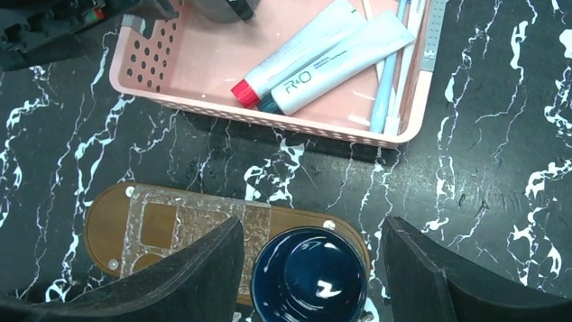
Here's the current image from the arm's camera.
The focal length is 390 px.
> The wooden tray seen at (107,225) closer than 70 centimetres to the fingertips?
yep
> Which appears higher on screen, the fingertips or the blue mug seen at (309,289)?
the fingertips
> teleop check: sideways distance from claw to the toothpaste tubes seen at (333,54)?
right: 2.7 centimetres
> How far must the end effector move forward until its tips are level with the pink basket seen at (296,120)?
17.1 centimetres
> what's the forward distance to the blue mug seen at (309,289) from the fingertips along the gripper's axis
6.6 centimetres
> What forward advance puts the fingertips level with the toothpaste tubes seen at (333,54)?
26.9 centimetres
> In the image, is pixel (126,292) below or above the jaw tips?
below
